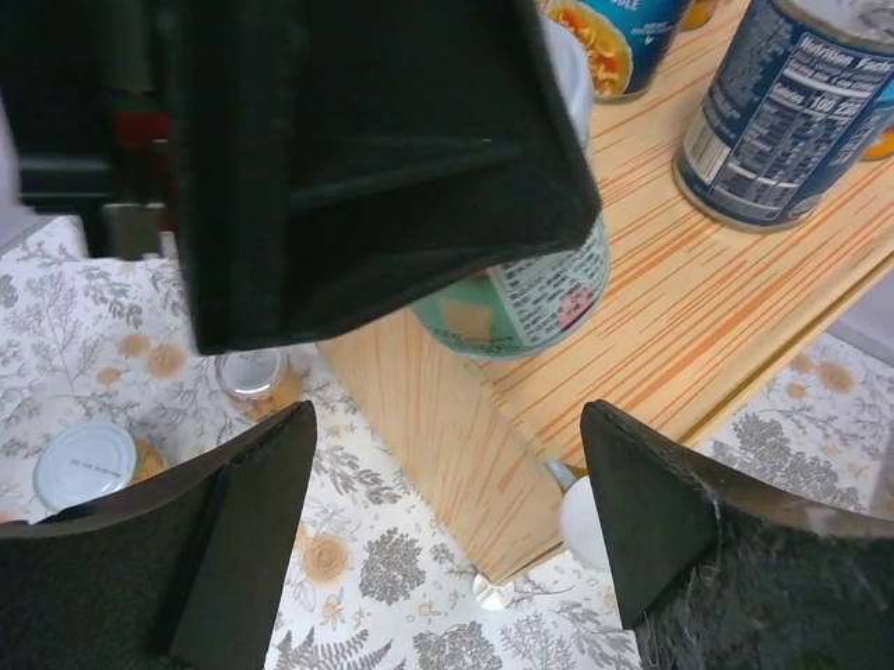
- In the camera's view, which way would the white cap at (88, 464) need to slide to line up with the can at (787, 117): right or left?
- Right
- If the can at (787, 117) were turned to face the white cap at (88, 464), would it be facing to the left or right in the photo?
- Left
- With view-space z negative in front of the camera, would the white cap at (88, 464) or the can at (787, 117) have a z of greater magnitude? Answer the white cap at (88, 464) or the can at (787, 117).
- The white cap
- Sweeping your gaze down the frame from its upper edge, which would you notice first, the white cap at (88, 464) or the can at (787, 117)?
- The can
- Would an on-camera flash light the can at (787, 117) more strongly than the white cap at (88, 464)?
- Yes
